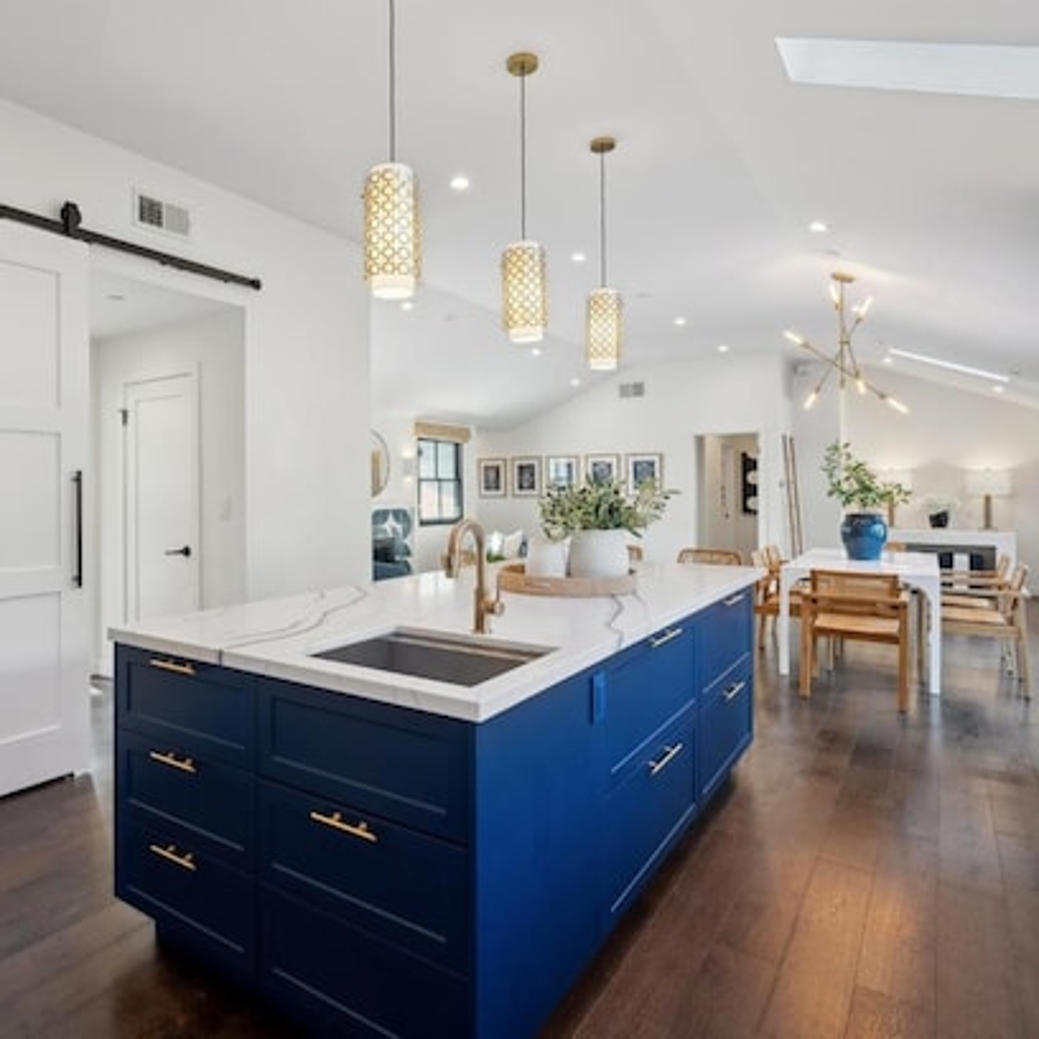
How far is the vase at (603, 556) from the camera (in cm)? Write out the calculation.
Opposite edges: (568, 553), (630, 553)
Physical size ~ 22.5 cm
Size in the image = 630 - 568 = 62 px
Focal length ~ 760 px
Distance from the camera = focal length * physical size / size in the image = 760 * 22.5 / 62 = 275.8 cm
